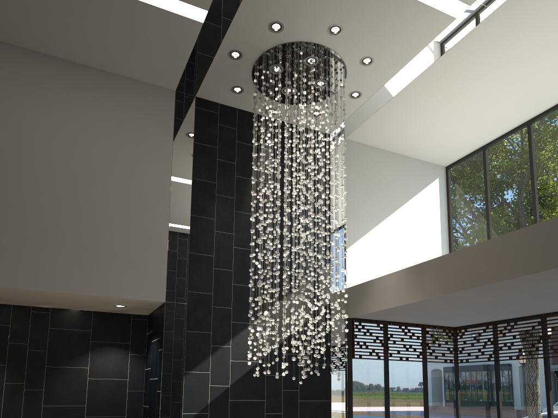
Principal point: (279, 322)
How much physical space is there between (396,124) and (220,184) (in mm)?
3092

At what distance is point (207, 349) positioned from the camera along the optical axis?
6562mm

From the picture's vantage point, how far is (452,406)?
836cm

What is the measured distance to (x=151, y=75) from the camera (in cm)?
652

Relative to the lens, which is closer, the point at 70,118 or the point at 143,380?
the point at 70,118

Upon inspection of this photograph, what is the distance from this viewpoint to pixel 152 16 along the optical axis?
550cm

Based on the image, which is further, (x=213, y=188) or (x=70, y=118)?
(x=213, y=188)

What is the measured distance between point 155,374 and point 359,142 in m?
5.24

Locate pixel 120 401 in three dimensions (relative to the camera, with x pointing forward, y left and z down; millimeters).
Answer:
(7196, 2433, 1230)

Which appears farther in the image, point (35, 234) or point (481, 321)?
point (481, 321)

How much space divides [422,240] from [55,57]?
20.8 ft

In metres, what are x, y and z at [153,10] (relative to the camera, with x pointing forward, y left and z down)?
(5.41, 1.45, -3.59)

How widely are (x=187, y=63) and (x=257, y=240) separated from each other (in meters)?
2.53

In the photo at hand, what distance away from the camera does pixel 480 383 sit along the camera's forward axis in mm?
7984

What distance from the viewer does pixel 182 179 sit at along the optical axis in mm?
6721

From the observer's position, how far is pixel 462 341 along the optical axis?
8305 millimetres

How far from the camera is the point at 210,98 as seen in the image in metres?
7.02

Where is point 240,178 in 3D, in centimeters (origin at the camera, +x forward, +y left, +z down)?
(712, 58, -217)

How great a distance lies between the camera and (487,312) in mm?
6927

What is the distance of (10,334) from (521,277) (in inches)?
260

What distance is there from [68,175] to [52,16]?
179 cm

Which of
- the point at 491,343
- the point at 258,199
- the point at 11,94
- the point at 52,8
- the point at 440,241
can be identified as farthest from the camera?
the point at 440,241

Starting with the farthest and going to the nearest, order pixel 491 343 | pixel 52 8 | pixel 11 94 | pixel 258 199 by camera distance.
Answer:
1. pixel 491 343
2. pixel 258 199
3. pixel 11 94
4. pixel 52 8
